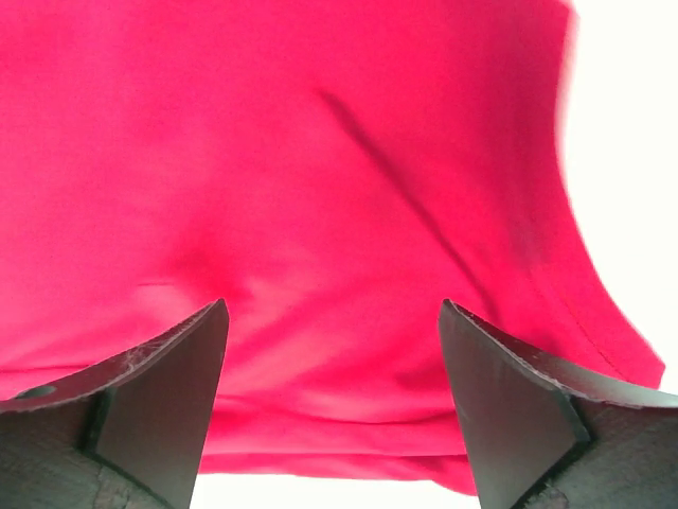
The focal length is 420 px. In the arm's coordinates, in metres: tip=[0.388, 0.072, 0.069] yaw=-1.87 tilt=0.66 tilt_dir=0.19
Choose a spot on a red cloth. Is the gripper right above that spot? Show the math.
Red cloth: at (335, 167)
Spot straight below the gripper: (372, 266)
Gap right in the image ≈ -0.019 m
Gap up in the image ≈ 0.047 m
Image right, in the arm's axes = (cos(yaw), sin(yaw)) = (cos(-1.87), sin(-1.87)) = (-0.295, -0.956)
Image up, in the arm's axes = (-sin(yaw), cos(yaw)) = (0.956, -0.295)
Move = gap right × image right + gap up × image up = -0.019 × (-0.295, -0.956) + 0.047 × (0.956, -0.295) = (0.051, 0.004) m
New position = tip + move = (0.388, 0.072) + (0.051, 0.004) = (0.439, 0.076) m
Length of the move = √(0.051² + 0.004²) = 0.051 m
Lined up (within 0.02 m)? 0.051 ≥ 0.02, so no
